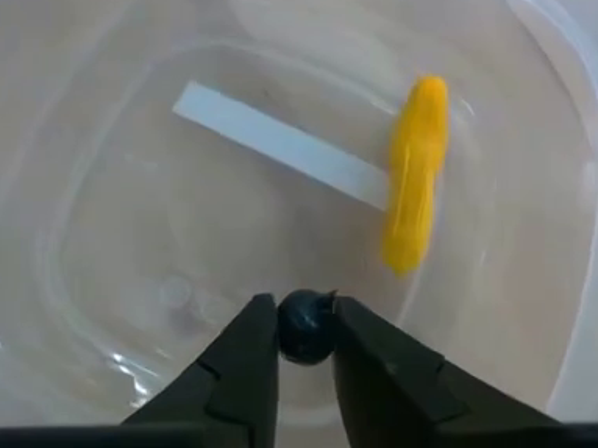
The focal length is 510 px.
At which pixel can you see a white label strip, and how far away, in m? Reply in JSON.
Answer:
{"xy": [278, 142], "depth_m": 0.162}

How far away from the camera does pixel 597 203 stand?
0.175m

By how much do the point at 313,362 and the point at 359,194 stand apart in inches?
2.67

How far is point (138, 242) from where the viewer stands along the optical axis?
14.8 cm

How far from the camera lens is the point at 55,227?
146mm

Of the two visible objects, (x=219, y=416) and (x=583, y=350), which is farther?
(x=583, y=350)

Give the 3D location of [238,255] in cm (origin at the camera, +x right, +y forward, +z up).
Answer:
(-1.8, 15.2, -0.9)

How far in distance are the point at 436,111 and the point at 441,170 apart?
20 mm

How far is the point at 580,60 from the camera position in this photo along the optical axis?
0.187 m

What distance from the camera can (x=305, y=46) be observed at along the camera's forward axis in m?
0.170

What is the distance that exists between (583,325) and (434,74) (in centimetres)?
9.3

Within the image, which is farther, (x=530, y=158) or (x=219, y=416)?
(x=530, y=158)

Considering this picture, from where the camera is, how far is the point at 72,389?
0.447ft

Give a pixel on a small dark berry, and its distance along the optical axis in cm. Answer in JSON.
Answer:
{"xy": [306, 327], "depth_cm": 10.4}

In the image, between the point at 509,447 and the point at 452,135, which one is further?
the point at 452,135

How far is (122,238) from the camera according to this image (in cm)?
14.8

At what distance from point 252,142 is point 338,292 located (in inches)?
2.10

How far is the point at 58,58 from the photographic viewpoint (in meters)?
0.159

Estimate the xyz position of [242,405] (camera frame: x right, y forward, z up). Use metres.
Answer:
(-0.007, 0.063, -0.023)
